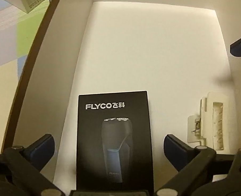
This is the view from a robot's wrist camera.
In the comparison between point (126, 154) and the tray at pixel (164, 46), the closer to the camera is point (126, 154).
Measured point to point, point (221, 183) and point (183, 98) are 212 millimetres apart.
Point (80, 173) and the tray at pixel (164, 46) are 222 millimetres apart.
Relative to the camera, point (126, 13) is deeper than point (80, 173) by 139 millimetres.
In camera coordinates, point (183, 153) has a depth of 105 millimetres.
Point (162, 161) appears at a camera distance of 236 millimetres.
